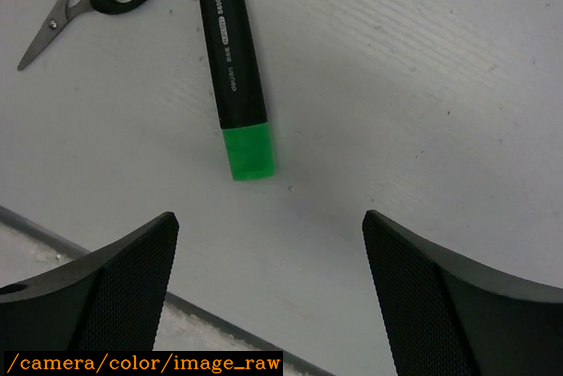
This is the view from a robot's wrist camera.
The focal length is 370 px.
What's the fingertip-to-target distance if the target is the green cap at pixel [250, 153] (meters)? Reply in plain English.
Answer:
That's about 0.066 metres.
